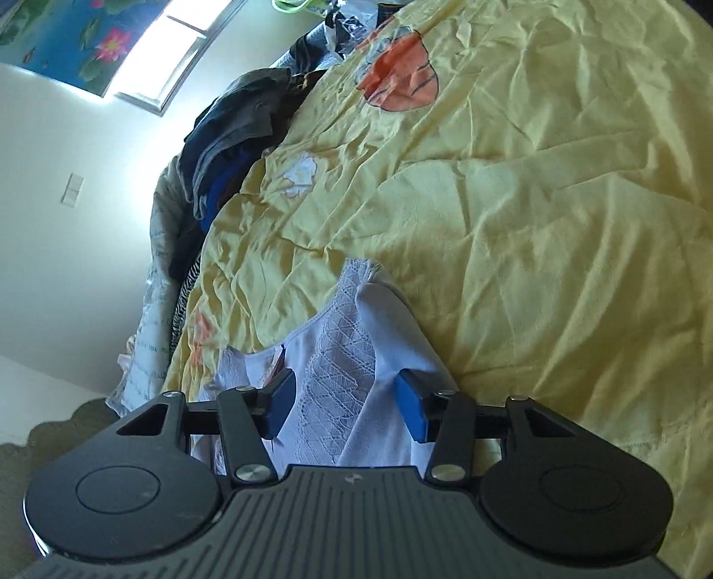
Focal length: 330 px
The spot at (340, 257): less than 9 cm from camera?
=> no
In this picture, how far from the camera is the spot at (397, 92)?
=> Roughly 23.4 cm.
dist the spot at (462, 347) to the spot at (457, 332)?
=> ~0.7 cm
